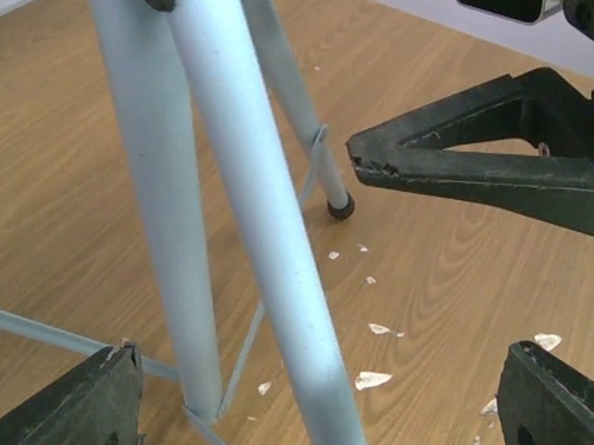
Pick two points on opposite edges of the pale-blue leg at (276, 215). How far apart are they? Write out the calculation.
True span: about 1.1 cm
Opposite edges: (240, 226), (297, 209)
Apparent span = sqrt((297 - 240)^2 + (226 - 209)^2) = 59 px
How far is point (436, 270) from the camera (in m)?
0.380
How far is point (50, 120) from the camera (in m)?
0.452
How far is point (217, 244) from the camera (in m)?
0.380
